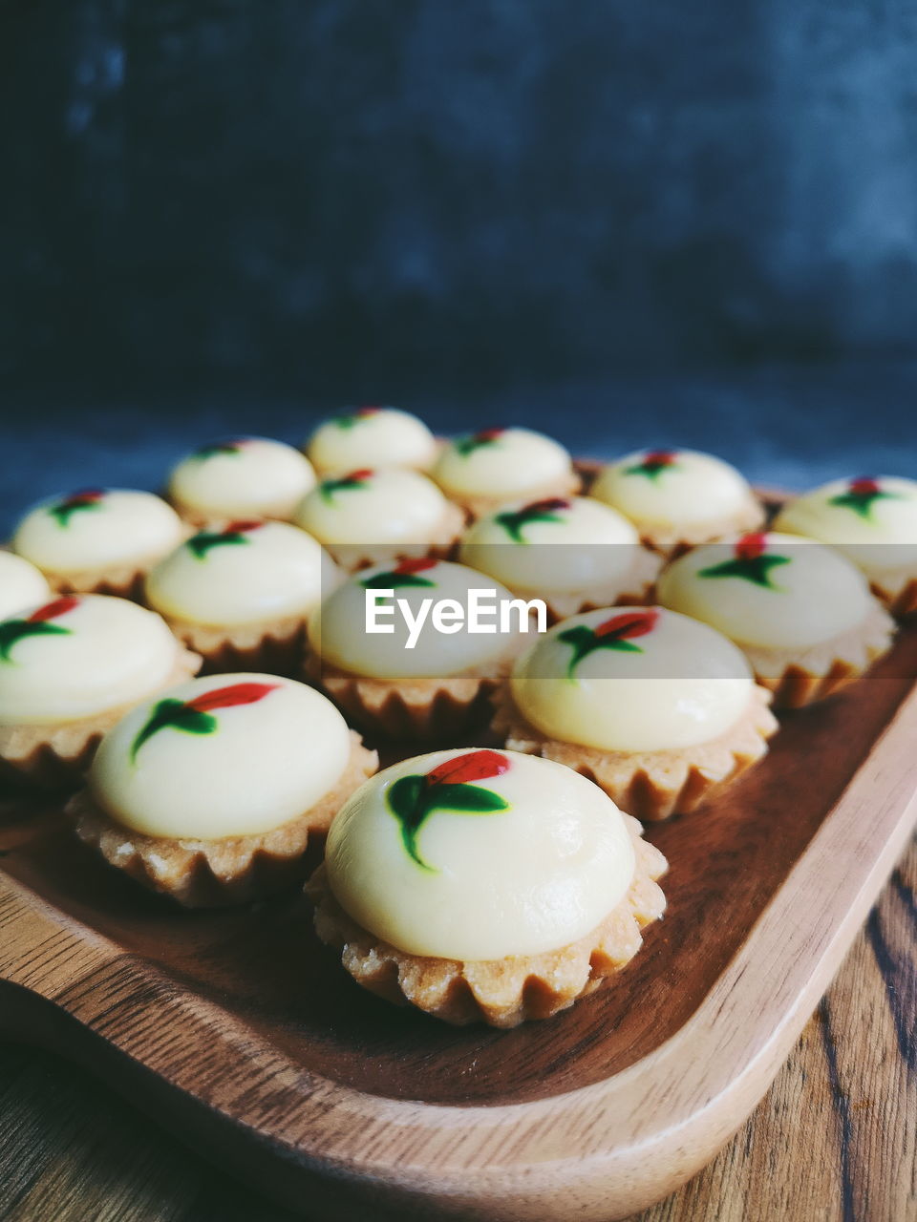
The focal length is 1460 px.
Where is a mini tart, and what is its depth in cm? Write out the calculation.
Pixel: (485, 887)
Opposite edges: (309, 882), (662, 895)
Size in the image = sqrt((662 - 309)**2 + (895 - 882)**2) = 353 px
Physical size ~ 5.1 cm
Depth = focal length * physical size / size in the image = 1460 * 5.1 / 353 = 21.1 cm
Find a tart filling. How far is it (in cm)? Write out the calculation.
Pixel: (222, 758)
Opposite edges: (92, 785), (349, 731)
Size in the image = sqrt((349 - 92)**2 + (785 - 731)**2) = 263 px
Physical size ~ 4.2 cm
Depth = focal length * physical size / size in the image = 1460 * 4.2 / 263 = 23.3 cm
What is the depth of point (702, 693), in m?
0.252
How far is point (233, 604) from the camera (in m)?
0.300
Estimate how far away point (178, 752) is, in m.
0.235
